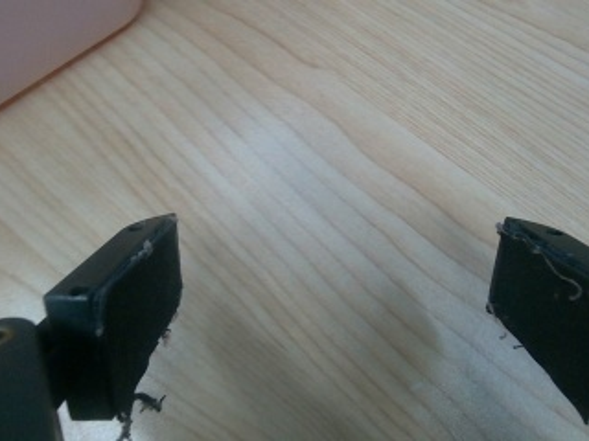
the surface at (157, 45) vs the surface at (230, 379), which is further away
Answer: My answer is the surface at (157, 45).
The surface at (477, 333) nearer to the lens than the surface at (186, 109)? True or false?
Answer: True
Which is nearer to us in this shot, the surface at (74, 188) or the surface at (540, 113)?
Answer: The surface at (74, 188) is closest.
